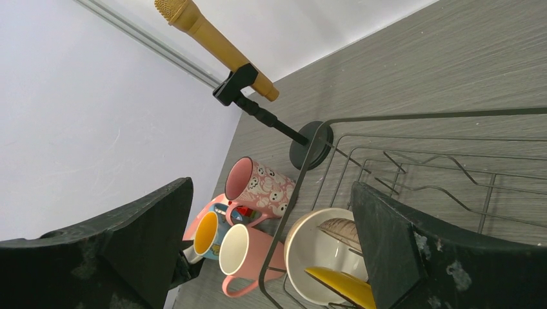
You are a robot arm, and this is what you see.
(1) Would the dish rack at pixel x=386, y=170 need to move right or left in this photo to end up aligned with the gripper?
Solution: left
(2) Determine whether the gripper lies to the right or left of the yellow plate at pixel x=344, y=284 in image coordinates.
Solution: left
(3) The yellow plate at pixel x=344, y=284 is staying where it is; to get the dish rack at pixel x=386, y=170 there, must it go farther from the camera or closer to it?
Solution: closer
